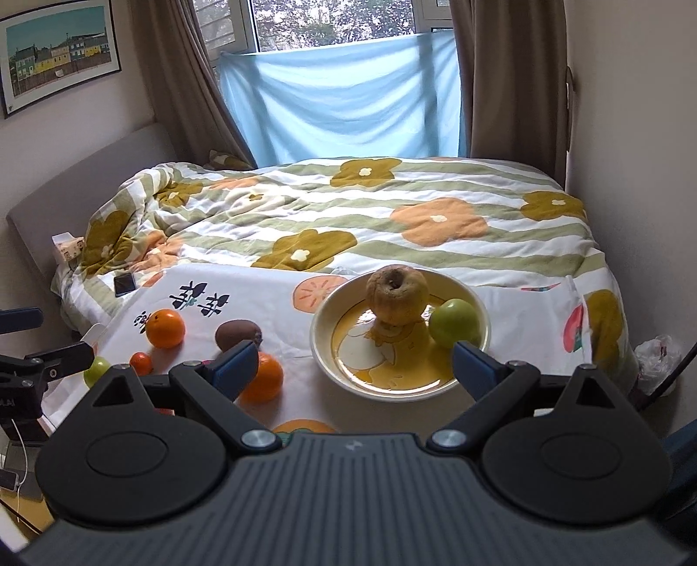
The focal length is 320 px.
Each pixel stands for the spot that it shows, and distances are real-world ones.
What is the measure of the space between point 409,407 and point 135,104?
2052mm

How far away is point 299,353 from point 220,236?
2.751 feet

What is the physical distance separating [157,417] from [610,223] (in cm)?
124.6

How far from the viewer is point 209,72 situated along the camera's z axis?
144.5cm

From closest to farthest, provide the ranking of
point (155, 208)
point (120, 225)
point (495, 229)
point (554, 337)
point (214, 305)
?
point (554, 337) → point (214, 305) → point (495, 229) → point (120, 225) → point (155, 208)

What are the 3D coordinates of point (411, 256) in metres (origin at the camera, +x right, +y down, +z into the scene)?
(0.153, -0.028, 0.820)

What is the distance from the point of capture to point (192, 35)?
1.263m

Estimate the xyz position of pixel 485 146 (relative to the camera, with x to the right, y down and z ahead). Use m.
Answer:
(0.622, -0.567, 1.355)

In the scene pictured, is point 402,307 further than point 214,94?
No

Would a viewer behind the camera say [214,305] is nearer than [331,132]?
Yes

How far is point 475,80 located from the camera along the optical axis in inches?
46.02

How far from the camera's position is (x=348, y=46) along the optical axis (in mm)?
1352

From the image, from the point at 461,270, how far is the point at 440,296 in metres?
0.369

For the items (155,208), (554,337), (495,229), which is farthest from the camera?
(155,208)

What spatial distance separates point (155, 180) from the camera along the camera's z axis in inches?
46.41

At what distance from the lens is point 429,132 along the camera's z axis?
5.071 ft

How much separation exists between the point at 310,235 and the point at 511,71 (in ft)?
3.625

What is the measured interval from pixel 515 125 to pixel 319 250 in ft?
3.588

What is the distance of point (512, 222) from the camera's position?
0.875 meters

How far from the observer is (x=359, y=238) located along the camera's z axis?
2.972 ft

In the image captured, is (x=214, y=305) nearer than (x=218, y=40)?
Yes

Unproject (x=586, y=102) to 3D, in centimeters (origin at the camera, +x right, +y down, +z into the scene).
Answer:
(92.2, -65.0, 90.1)

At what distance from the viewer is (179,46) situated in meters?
1.297
